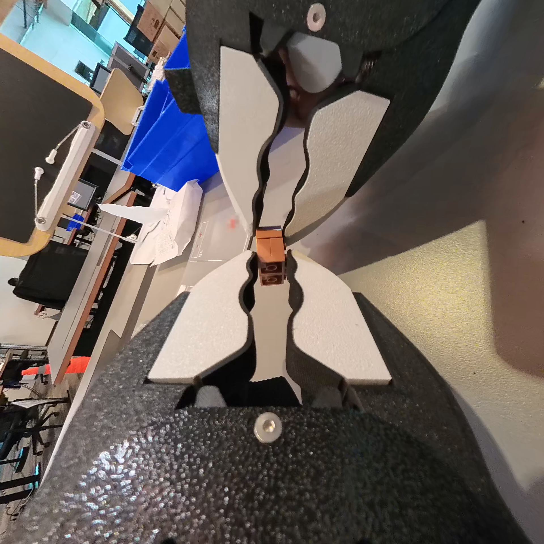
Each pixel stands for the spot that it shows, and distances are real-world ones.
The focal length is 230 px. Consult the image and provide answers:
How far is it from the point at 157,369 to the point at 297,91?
145mm

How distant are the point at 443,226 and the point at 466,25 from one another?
0.088m

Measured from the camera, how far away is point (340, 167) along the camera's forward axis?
0.105 m

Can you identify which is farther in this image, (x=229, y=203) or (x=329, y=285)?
(x=229, y=203)

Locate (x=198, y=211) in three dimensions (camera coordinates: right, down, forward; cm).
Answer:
(-11.6, -9.6, 36.1)

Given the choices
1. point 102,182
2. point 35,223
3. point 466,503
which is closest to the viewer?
point 466,503

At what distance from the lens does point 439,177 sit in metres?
0.140

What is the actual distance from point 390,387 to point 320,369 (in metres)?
0.019

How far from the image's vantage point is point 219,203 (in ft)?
1.054

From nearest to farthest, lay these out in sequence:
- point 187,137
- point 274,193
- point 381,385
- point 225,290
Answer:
1. point 381,385
2. point 225,290
3. point 274,193
4. point 187,137

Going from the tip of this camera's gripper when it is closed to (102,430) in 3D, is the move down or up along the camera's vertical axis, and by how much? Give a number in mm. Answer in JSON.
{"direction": "down", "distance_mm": 47}

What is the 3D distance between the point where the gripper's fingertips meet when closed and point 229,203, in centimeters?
18.5

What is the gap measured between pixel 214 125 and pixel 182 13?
293.1 centimetres

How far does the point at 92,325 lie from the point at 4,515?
460.1 centimetres

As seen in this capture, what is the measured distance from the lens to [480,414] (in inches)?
3.87

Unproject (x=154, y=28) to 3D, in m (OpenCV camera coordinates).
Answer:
(-1.001, -2.078, 1.945)

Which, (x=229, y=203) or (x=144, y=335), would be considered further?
(x=229, y=203)

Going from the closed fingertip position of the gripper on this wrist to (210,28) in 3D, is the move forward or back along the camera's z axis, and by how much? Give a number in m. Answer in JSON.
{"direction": "back", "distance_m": 0.060}

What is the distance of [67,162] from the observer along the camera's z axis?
0.402 m

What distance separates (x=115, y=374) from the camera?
63 mm

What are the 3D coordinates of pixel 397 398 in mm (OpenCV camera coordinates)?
(32, 32, 58)

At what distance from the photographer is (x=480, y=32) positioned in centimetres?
15.1

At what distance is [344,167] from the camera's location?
10.4 cm

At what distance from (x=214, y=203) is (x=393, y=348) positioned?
31.3 cm

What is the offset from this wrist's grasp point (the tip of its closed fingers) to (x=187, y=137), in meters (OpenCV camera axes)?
(-0.109, -0.163, 0.153)

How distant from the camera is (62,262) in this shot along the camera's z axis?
2.192m

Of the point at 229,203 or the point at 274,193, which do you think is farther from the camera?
the point at 229,203
